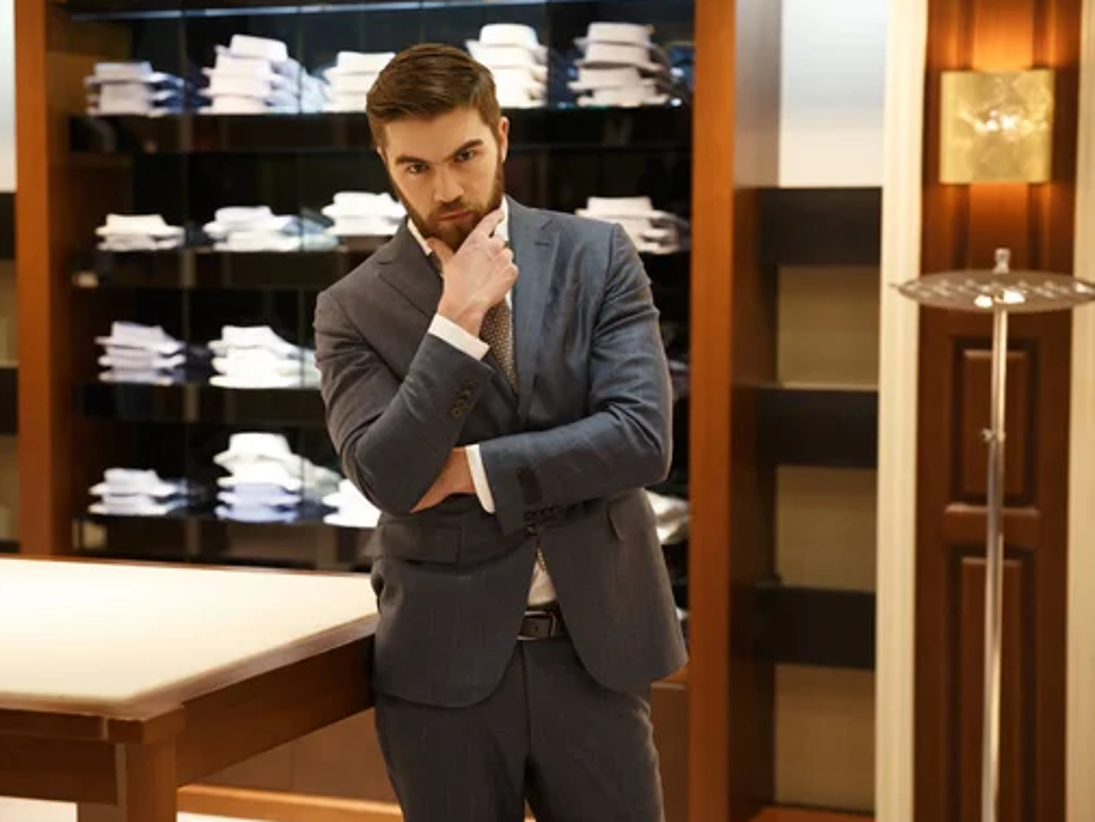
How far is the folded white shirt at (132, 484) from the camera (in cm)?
574.6
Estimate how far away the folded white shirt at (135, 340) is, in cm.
572.7
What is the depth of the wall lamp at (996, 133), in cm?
453.9
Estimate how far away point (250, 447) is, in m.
5.66
